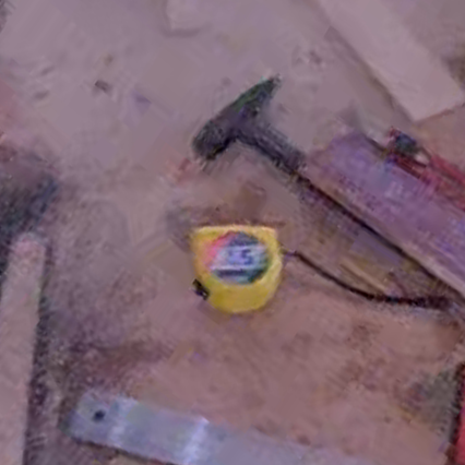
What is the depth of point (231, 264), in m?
0.655
